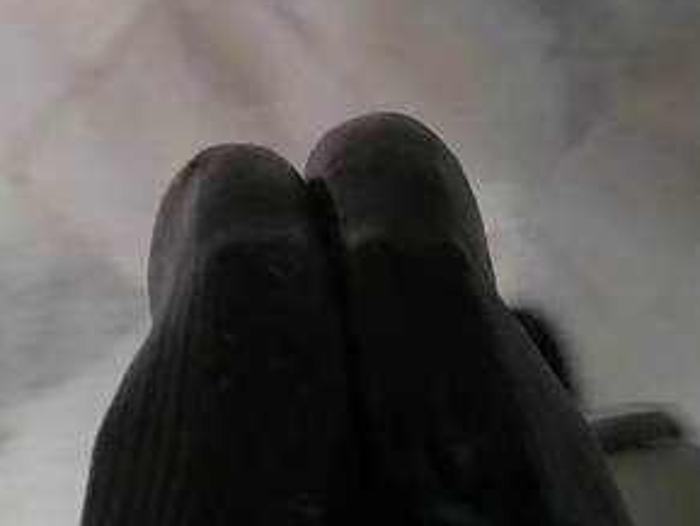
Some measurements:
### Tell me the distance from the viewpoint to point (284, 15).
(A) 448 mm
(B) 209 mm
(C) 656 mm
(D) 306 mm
C

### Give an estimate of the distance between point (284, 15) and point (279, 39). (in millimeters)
17 mm

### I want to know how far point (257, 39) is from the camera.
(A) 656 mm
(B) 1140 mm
A

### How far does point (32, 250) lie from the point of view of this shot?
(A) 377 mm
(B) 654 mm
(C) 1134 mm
B

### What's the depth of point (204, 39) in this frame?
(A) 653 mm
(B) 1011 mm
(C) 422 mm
A

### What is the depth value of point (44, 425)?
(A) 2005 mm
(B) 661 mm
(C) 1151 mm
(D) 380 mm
B

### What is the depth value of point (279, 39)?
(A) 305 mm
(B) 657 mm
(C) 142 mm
B

